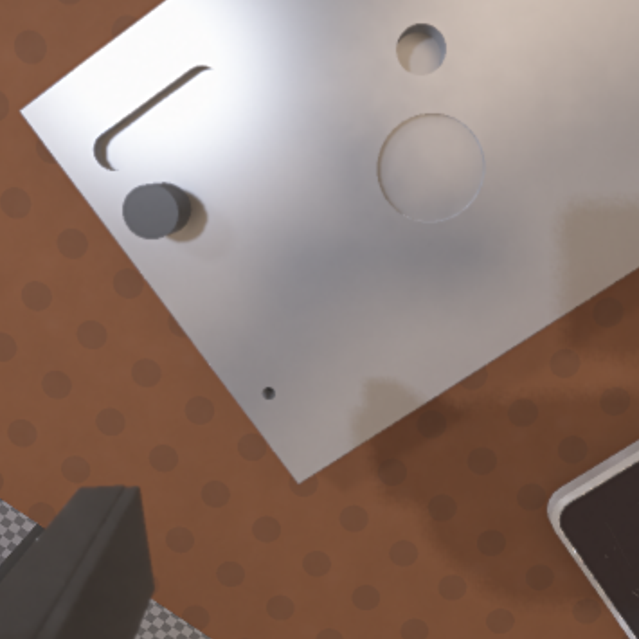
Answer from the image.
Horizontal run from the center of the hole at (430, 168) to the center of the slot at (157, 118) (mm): 81 millimeters
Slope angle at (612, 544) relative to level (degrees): 0°
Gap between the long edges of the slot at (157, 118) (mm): 12 millimeters
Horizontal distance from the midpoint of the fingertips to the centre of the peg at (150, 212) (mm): 78 millimeters
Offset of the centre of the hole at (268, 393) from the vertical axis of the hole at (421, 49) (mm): 113 millimeters
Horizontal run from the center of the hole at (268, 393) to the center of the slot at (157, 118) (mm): 89 millimeters
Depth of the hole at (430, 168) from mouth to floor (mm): 3 millimeters
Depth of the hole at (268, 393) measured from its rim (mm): 7 millimeters
